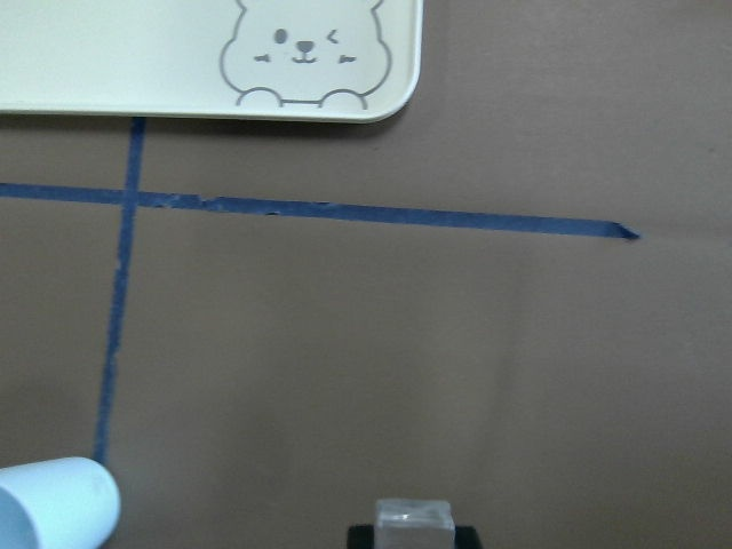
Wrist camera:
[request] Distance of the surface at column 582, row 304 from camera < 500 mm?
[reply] Yes.
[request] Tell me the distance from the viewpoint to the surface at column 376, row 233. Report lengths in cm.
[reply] I'd say 32.9 cm.
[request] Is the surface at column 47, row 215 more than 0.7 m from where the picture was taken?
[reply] No.
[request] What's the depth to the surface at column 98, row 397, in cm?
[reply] 33.8 cm, roughly.
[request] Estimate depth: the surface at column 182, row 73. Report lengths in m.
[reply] I'd estimate 0.348 m.
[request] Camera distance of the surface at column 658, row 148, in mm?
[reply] Looks like 316 mm.
